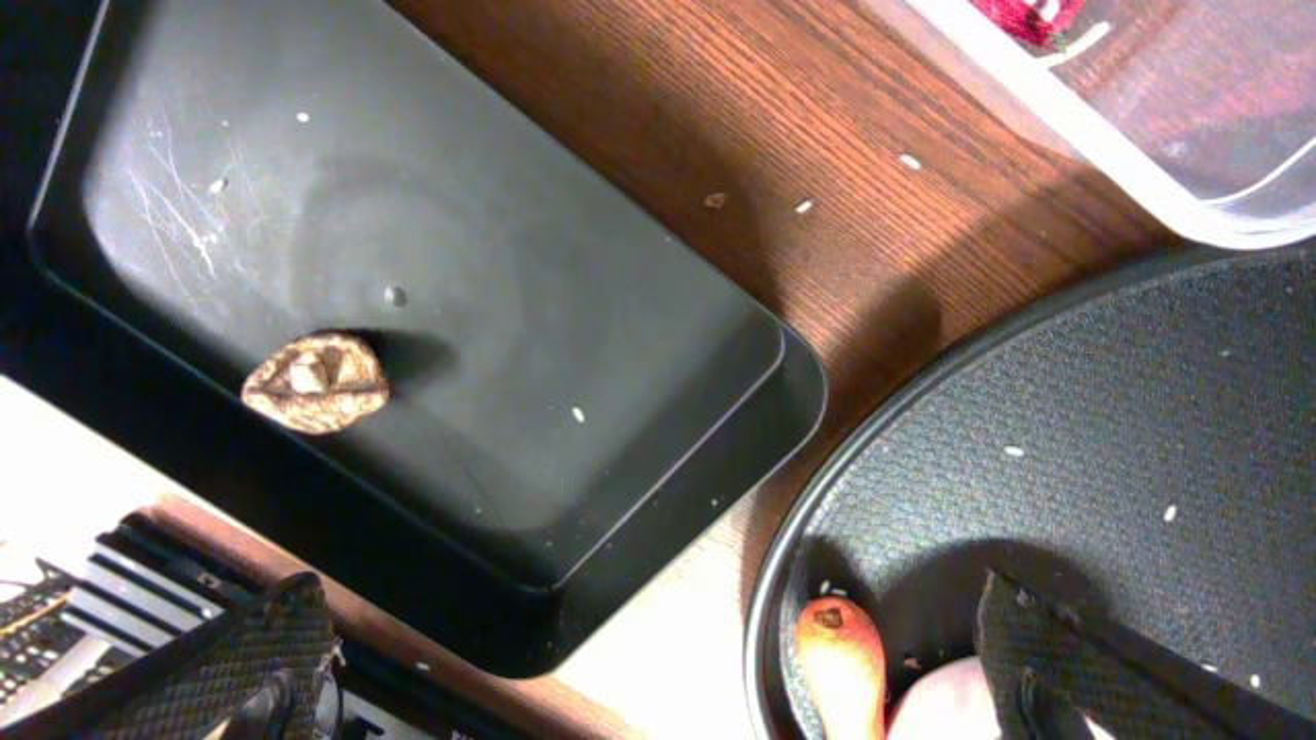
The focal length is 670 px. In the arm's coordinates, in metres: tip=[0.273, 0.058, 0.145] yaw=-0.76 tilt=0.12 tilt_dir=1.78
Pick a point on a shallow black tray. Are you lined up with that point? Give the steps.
Shallow black tray: pixel (295, 171)
Where the gripper would land: (699, 304)
Gap right in the image ≈ -0.140 m
Gap up in the image ≈ 0.043 m
Image right, in the arm's axes = (cos(yaw), sin(yaw)) = (cos(-0.76), sin(-0.76)) = (0.725, -0.689)
Image up, in the arm's axes = (-sin(yaw), cos(yaw)) = (0.689, 0.725)
Move = gap right × image right + gap up × image up = -0.140 × (0.725, -0.689) + 0.043 × (0.689, 0.725) = (-0.072, 0.128) m
Target = tip + move = (0.273, 0.058) + (-0.072, 0.128) = (0.201, 0.186) m
Distance to move = √((-0.072)² + 0.128²) = 0.147 m
Lined up (within 0.02 m)? 0.147 ≥ 0.02, so no
